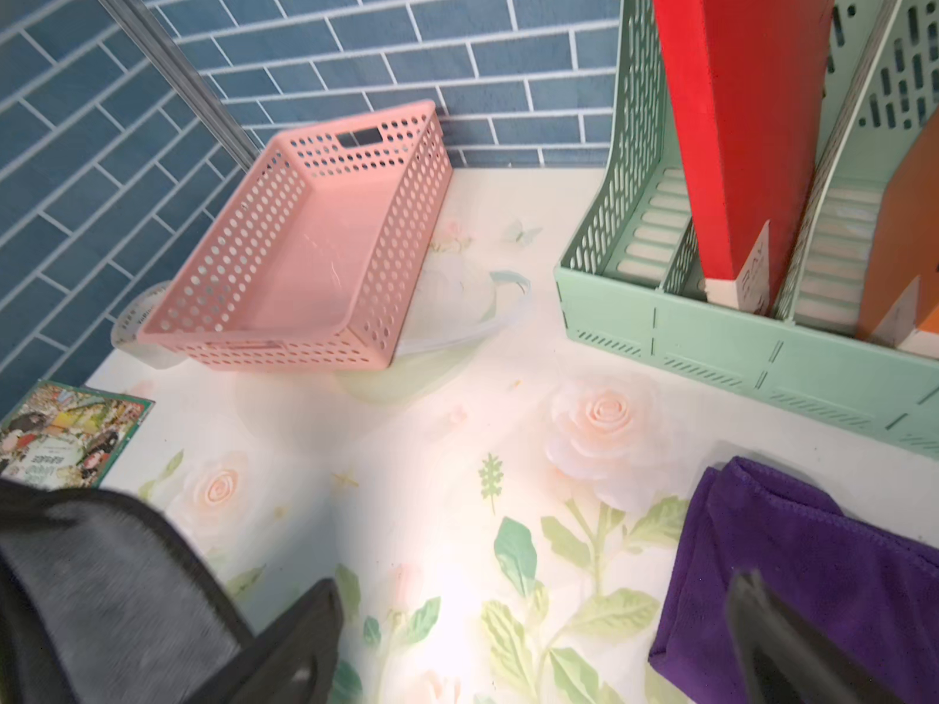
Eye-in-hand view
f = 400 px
### How much farther forward along the gripper's axis is the purple cloth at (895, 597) than the fingertips?
0.090 meters

### State whether the purple cloth appears left or right of the gripper.
right

